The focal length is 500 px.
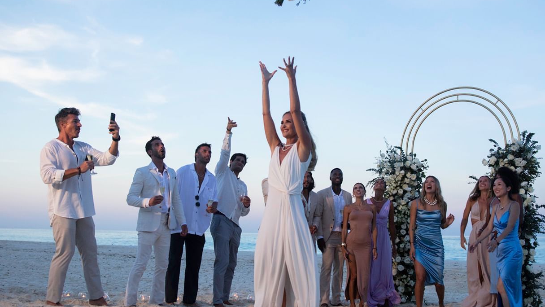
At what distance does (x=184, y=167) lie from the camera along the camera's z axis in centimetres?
802

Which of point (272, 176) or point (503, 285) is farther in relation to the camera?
point (503, 285)

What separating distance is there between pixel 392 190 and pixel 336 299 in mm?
2402

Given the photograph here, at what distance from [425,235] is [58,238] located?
5.50 m

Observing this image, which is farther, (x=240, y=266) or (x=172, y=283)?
(x=240, y=266)

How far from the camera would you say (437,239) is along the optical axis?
8016 millimetres

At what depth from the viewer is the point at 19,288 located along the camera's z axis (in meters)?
8.17

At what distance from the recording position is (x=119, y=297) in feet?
27.3

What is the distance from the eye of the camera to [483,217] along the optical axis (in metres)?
8.06

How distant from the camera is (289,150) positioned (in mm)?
5325

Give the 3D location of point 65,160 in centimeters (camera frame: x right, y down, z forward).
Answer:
(-272, 9, 664)

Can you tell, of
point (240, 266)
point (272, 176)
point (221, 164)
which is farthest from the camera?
point (240, 266)

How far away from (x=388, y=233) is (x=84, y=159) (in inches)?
214

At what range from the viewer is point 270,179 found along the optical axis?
5466 millimetres

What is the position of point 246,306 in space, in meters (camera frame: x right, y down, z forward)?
(-0.40, 2.39, 7.80)

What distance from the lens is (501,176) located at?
710 centimetres

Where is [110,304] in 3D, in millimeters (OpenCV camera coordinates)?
(-2288, 2145, 7102)

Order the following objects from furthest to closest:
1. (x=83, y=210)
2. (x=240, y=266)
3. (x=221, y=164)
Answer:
(x=240, y=266)
(x=221, y=164)
(x=83, y=210)

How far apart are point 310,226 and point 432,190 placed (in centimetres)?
217

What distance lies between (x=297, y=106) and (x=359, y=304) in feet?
16.1

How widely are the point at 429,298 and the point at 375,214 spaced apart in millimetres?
2958

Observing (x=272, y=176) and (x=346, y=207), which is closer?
(x=272, y=176)

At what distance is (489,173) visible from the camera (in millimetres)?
8702
